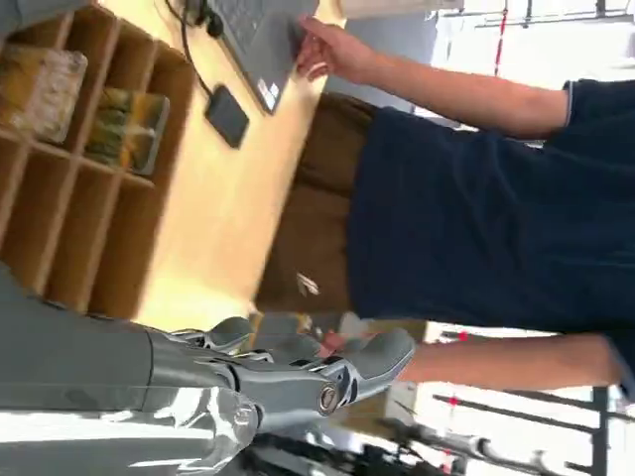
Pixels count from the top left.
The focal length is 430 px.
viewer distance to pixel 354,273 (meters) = 0.686
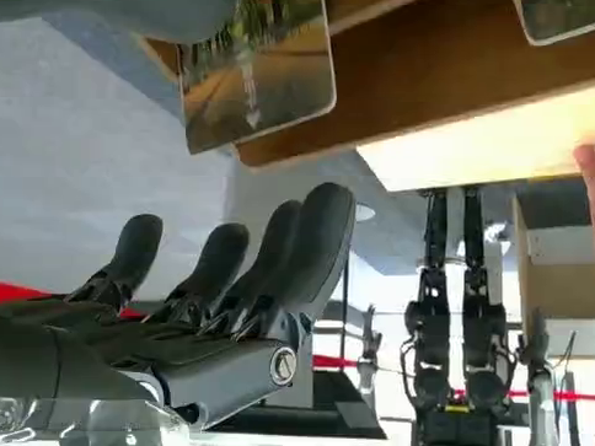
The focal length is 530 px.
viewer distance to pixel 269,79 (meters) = 0.126
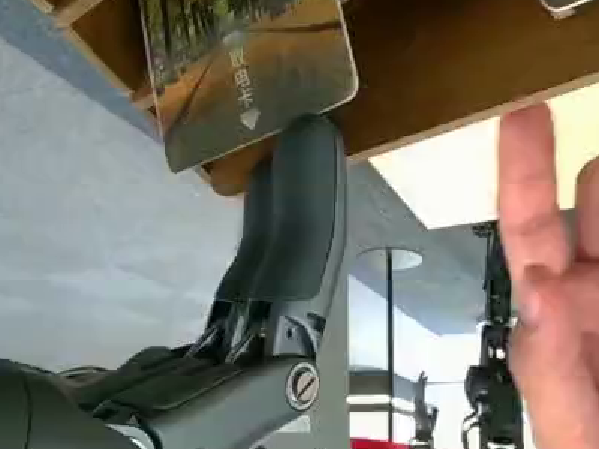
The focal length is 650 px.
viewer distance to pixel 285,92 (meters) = 0.123
